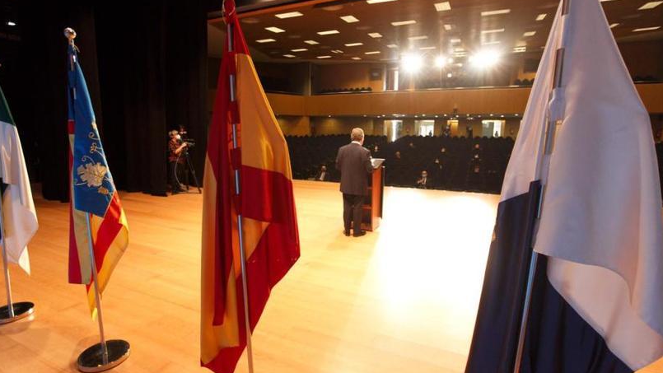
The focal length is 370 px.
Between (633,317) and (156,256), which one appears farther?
(156,256)

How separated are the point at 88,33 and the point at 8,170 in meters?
5.30

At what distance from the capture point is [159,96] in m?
7.67

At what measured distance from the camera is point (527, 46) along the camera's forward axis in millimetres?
14499

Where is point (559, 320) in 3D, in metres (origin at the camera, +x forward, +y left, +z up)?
(1.22, -0.74, -0.44)

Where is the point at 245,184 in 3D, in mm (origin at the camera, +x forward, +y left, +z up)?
(1615, 375, 11)

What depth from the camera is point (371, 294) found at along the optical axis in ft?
10.7

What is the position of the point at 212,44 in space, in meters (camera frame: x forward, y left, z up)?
(13.22, 4.29, 5.12)

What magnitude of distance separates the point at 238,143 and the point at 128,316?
2.04 m

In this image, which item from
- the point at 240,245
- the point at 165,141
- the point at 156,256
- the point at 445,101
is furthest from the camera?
the point at 445,101

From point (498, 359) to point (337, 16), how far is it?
980 centimetres

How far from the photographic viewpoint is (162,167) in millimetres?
7699

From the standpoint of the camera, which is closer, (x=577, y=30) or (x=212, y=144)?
(x=577, y=30)

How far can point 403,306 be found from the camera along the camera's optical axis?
120 inches

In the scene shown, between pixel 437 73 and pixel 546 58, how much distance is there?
16.1 metres

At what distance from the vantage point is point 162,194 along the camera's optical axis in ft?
25.4

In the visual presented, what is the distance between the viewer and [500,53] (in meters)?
14.5

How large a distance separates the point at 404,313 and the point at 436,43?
12.5 metres

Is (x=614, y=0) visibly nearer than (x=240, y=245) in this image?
No

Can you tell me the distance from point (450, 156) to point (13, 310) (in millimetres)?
9255

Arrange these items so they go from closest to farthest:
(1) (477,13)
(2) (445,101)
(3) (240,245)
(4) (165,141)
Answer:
(3) (240,245)
(4) (165,141)
(1) (477,13)
(2) (445,101)

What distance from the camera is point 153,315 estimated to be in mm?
2831

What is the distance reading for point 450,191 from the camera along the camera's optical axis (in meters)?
8.97
